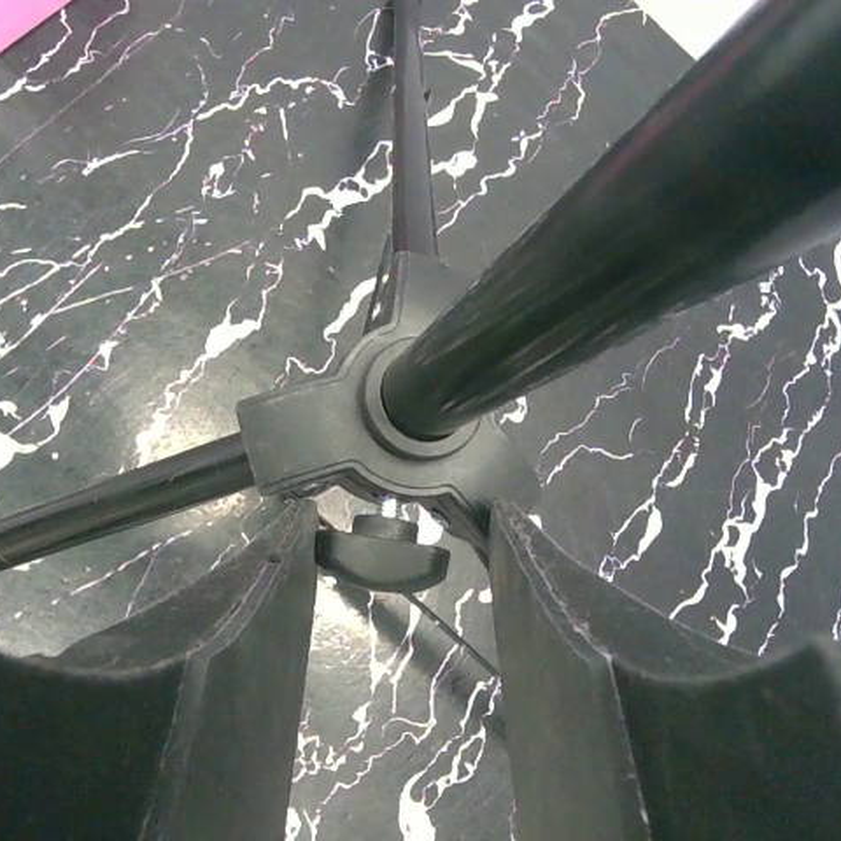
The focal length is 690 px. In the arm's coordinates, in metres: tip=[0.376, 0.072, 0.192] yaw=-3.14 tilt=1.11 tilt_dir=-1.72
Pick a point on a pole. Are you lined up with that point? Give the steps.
Pole: at (824, 113)
Where the gripper would land, going straight down: (404, 518)
Gap right in the picture ≈ -0.009 m (measured parallel to the ground, though from here the point appears right of the landing spot)
Gap up in the picture ≈ 0.013 m
Picture right, in the arm's axes = (cos(yaw), sin(yaw)) = (cos(-3.14), sin(-3.14)) = (-1.000, -0.002)
Picture up, in the arm's axes = (-sin(yaw), cos(yaw)) = (0.002, -1.000)
Move = gap right × picture right + gap up × picture up = -0.009 × (-1.000, -0.002) + 0.013 × (0.002, -1.000) = (0.009, -0.013) m
Goal = tip + move = (0.376, 0.072) + (0.009, -0.013) = (0.385, 0.059) m
Distance to move = √(0.009² + (-0.013)²) = 0.016 m
Lined up (within 0.02 m)? 0.016 < 0.02, so yes
